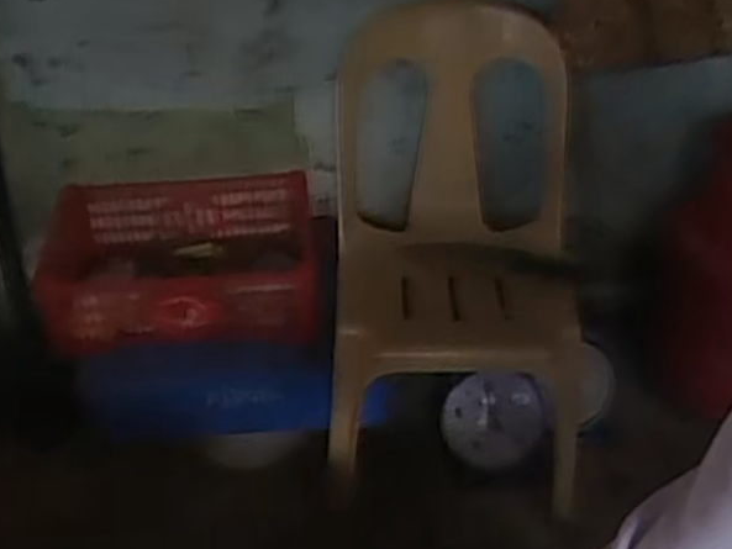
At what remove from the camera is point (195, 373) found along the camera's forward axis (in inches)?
57.82

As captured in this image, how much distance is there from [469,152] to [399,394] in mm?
449

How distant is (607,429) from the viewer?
1577 mm

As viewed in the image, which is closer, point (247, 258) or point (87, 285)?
point (87, 285)

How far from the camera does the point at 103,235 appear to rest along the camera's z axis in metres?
1.698

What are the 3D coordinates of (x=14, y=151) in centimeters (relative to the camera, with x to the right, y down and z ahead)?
(-60.8, -21.3, 161.3)

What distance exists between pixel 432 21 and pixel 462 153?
0.867 ft

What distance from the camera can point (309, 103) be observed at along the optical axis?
1464mm

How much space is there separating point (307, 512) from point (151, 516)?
11.84 inches

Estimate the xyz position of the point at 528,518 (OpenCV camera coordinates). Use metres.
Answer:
(0.288, 0.433, 1.659)

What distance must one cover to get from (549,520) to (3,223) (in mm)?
1141

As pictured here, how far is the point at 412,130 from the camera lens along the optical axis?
5.219 feet

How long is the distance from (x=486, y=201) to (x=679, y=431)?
1.692 ft

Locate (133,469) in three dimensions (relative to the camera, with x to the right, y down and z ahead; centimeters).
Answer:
(-44.0, 37.0, 176.7)

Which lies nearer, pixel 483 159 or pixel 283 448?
pixel 483 159

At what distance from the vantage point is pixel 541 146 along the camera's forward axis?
1586 millimetres

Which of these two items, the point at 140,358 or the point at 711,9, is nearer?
the point at 711,9

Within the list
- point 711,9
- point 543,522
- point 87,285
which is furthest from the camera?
point 543,522

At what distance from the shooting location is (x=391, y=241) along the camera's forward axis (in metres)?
1.538

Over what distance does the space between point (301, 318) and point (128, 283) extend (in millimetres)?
284

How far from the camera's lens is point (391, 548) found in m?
1.707

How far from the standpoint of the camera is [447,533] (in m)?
1.688

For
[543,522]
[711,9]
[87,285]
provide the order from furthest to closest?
[543,522]
[87,285]
[711,9]
